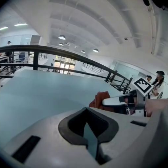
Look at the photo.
The Euclidean distance from pixel 128,77 to the cloth seen at 99,100 measures 6.29 m.
Between pixel 128,77 and the cloth seen at 99,100, the one more in the foreground is the cloth seen at 99,100.
The extra depth of pixel 54,60 over pixel 93,88 is 5.16 m.
From where the picture was taken, pixel 117,57 is about 3.57 m away.
